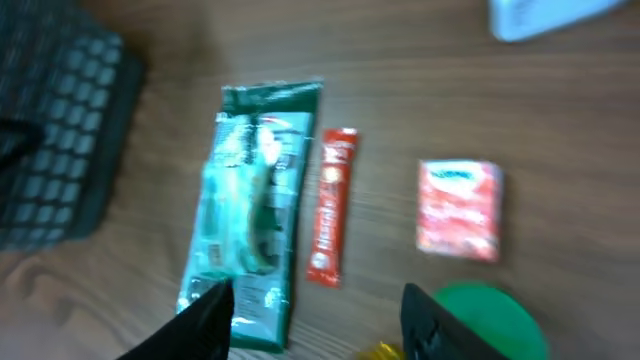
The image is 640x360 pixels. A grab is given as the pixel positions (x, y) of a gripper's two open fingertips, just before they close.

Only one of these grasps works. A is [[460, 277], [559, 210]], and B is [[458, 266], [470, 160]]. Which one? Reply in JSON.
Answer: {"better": "B", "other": "slips"}

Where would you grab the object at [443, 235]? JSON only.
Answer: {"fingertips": [[412, 208], [511, 215]]}

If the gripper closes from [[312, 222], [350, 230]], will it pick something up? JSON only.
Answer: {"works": true}

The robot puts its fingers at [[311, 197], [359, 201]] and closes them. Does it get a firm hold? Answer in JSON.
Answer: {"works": true}

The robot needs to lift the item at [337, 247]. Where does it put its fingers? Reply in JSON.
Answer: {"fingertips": [[313, 203], [356, 205]]}

